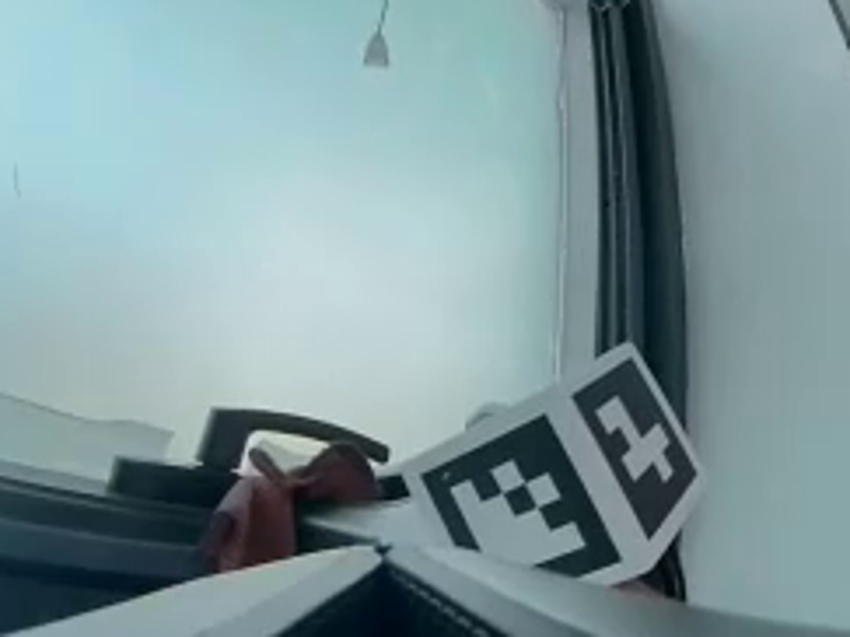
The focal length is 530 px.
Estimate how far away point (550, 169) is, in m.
0.635
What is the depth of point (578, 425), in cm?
15.3
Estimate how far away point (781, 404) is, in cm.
45.2
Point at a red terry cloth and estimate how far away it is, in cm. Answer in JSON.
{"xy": [257, 526], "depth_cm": 22.4}
